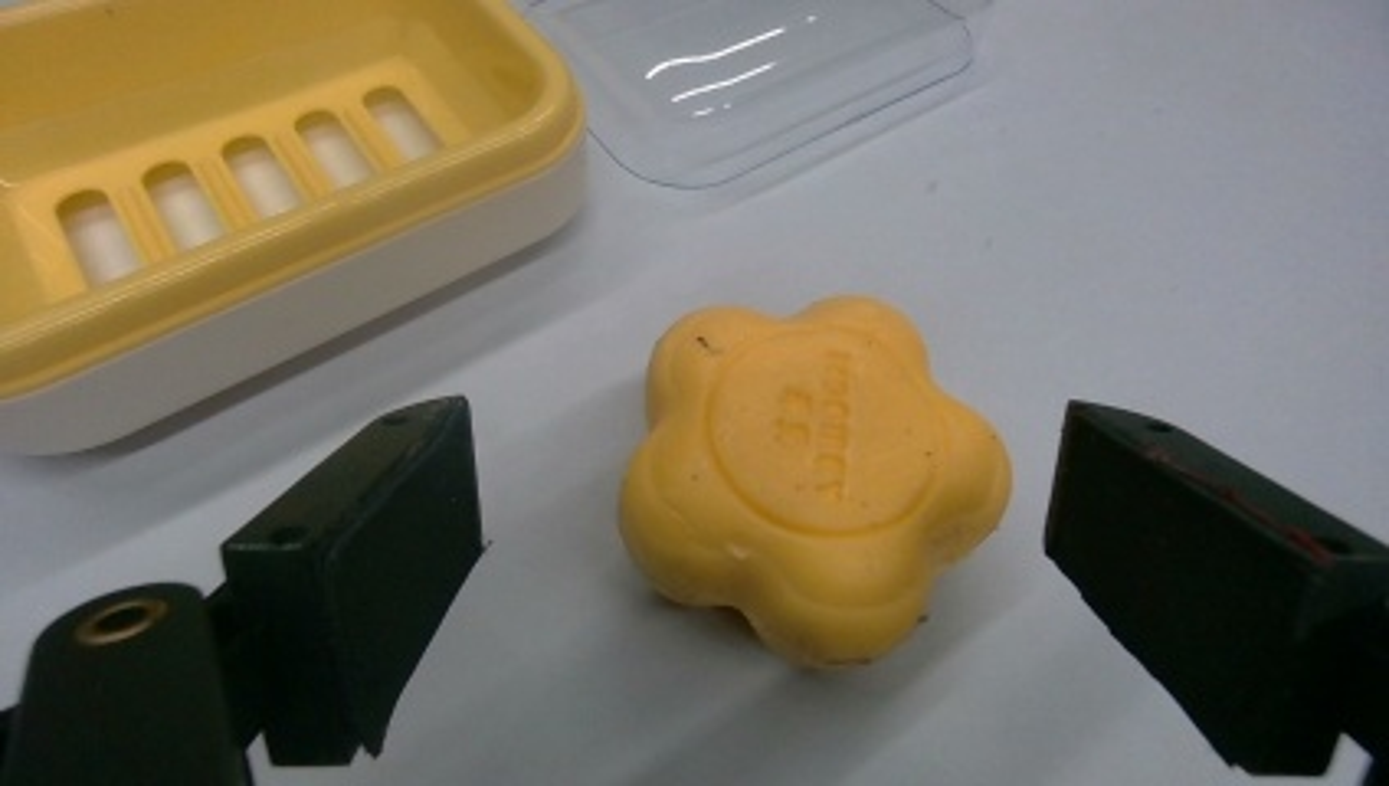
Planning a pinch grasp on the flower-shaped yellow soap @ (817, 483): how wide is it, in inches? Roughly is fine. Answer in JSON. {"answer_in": 2}
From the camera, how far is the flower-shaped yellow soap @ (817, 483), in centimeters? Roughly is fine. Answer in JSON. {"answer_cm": 11}
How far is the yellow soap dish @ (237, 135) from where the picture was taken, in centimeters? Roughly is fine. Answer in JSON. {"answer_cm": 17}
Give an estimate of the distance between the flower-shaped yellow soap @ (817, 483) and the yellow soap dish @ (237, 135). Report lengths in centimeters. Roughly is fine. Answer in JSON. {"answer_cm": 16}
